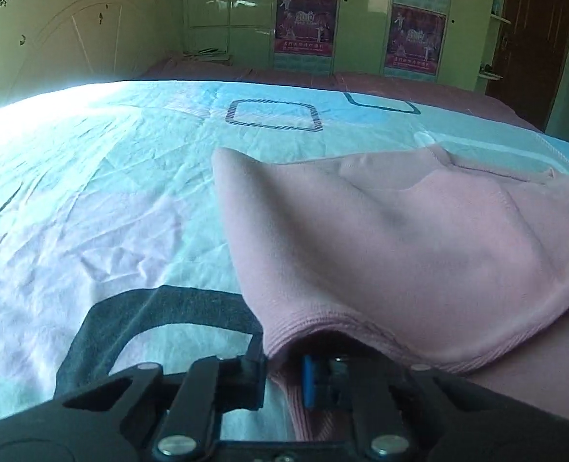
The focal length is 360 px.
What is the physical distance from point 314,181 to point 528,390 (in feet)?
0.61

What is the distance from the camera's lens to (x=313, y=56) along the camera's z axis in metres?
2.18

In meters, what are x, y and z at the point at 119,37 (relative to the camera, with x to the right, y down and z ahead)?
(-0.638, -0.768, 1.162)

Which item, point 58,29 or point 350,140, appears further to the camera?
point 58,29

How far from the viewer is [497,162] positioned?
36.4cm

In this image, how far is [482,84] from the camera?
242.8cm

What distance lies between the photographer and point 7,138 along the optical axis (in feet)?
1.03

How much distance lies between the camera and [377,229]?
0.22 meters

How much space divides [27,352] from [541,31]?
12.140 feet

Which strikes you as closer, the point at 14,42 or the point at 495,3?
the point at 14,42

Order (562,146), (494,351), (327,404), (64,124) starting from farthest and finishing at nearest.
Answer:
(562,146) → (64,124) → (494,351) → (327,404)

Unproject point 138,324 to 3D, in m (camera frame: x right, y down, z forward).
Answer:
(-0.068, 0.043, 0.154)

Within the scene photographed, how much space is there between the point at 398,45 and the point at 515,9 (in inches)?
53.74

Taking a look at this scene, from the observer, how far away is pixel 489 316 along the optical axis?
16.8 cm

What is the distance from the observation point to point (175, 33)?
1.79 m

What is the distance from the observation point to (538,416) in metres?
0.06

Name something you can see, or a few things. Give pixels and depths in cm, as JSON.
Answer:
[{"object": "cream headboard", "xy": [66, 24], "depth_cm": 80.1}]

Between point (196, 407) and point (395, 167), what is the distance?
0.28 metres
